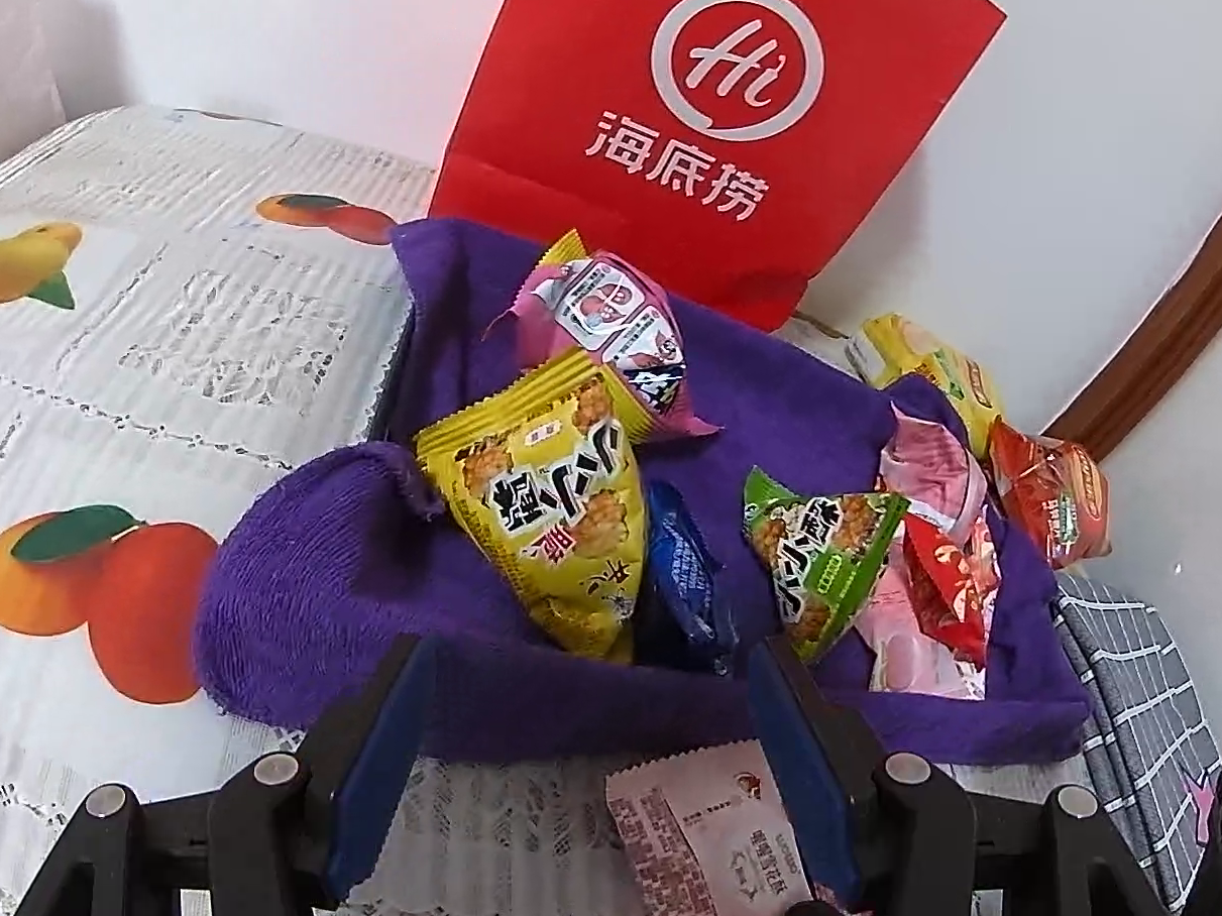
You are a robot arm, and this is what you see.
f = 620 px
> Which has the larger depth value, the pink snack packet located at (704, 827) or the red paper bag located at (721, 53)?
I think the red paper bag.
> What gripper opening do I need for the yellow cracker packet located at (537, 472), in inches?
About 2 inches.
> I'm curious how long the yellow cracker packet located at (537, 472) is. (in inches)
3 inches.
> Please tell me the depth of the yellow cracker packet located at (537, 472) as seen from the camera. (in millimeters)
It's 157 millimeters away.
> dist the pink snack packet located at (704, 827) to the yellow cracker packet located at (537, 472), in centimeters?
roughly 10 centimeters
